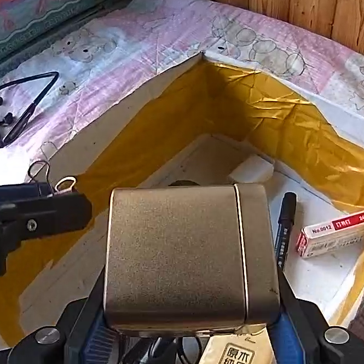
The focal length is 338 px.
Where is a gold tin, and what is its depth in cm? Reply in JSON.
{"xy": [189, 259], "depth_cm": 9.6}
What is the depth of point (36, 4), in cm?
59.1
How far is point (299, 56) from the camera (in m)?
0.477
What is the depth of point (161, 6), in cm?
61.5
